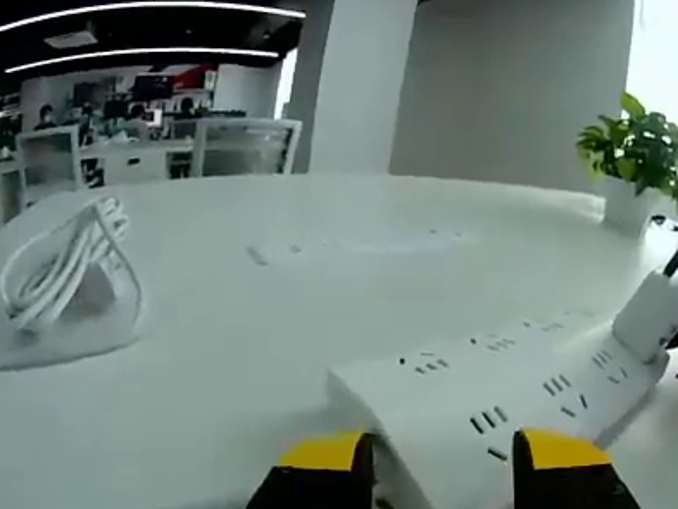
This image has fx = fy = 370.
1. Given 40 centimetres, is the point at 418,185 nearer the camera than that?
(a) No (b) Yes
(a)
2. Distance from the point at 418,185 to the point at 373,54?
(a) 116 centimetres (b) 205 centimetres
(b)
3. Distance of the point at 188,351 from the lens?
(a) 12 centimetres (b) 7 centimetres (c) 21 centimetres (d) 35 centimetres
(c)
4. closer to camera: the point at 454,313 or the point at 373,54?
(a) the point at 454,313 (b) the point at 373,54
(a)
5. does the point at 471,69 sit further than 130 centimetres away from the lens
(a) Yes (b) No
(a)
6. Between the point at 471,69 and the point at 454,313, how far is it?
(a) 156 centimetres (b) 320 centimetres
(b)
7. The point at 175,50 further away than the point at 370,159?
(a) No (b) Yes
(b)
